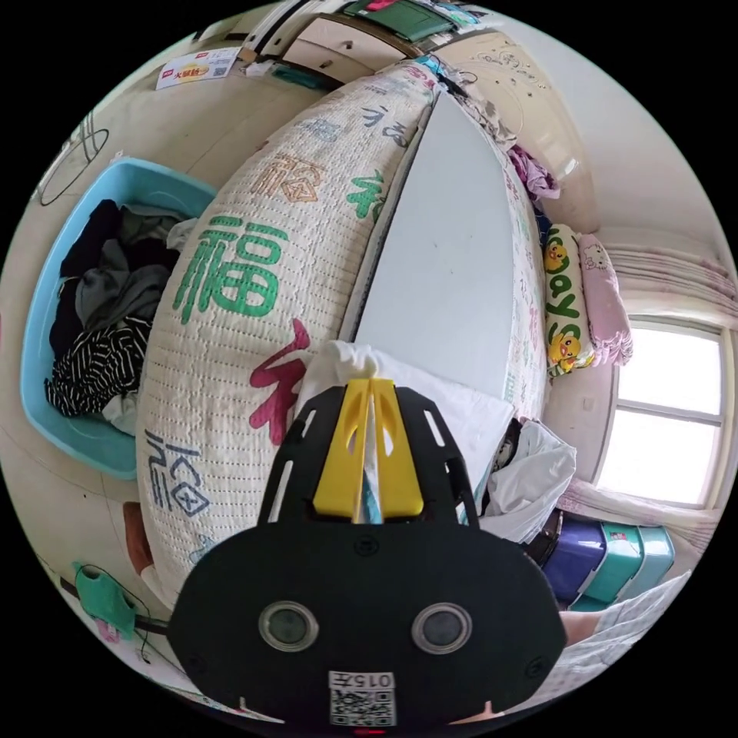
Operator: I want to know how far the surface at (244, 257) is from the camera.
Robot: 14 cm from the camera.
Operator: From this vantage point, how far off is the surface at (363, 311)?
Robot: It's 20 cm away.
Operator: What depth does the camera see the surface at (415, 446) at?
Robot: Roughly 8 cm from the viewpoint.
Operator: For this image, determine the depth of the surface at (280, 377).
Robot: That's 17 cm.
Operator: camera-to-surface at (535, 308) minus camera-to-surface at (387, 311)?
Robot: 51 cm behind.
Operator: Quick check: how far is the surface at (407, 255) from the surface at (363, 311)?
Robot: Estimated: 10 cm.
